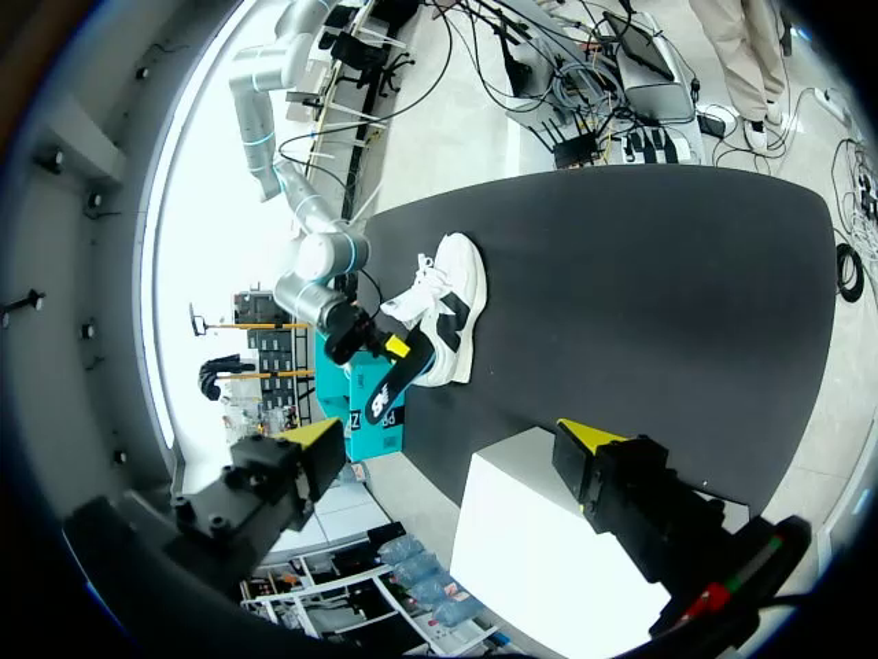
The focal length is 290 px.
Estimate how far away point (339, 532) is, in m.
2.335
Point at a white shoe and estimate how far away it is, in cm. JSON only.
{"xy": [446, 298], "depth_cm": 50.0}
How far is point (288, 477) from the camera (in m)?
0.065
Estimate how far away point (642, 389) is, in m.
0.297
